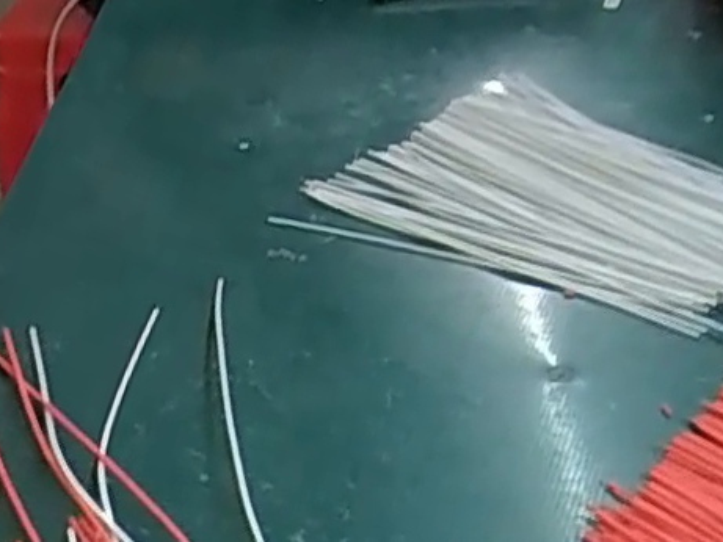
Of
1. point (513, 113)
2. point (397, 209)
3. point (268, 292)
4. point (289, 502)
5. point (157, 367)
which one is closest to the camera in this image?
point (289, 502)

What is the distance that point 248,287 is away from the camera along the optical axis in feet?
1.048

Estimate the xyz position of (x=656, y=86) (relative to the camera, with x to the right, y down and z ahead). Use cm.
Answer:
(13.3, -8.3, 45.1)

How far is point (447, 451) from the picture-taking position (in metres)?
0.260

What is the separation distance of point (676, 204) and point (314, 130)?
14.8 cm

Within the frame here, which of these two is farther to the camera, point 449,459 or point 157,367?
point 157,367

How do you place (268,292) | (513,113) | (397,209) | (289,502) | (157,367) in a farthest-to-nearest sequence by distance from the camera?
(513,113)
(397,209)
(268,292)
(157,367)
(289,502)

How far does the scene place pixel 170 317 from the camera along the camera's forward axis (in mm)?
309

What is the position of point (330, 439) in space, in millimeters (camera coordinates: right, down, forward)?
(-8, 44, 266)

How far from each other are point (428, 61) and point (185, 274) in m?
0.195

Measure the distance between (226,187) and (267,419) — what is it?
126mm

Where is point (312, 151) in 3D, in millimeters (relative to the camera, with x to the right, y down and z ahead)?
(-19, -46, 391)

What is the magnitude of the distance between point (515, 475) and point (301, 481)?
5.4 cm

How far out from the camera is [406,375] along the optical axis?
28.6 cm

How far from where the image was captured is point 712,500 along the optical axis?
24.2cm

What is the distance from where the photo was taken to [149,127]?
416mm

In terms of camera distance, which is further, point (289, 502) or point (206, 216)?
point (206, 216)

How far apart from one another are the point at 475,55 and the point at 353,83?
61 mm

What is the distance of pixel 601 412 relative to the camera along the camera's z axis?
27.5 cm

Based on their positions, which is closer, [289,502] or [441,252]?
[289,502]

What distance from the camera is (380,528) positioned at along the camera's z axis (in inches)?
9.44

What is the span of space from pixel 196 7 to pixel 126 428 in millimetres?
372

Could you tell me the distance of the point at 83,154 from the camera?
39.4 centimetres
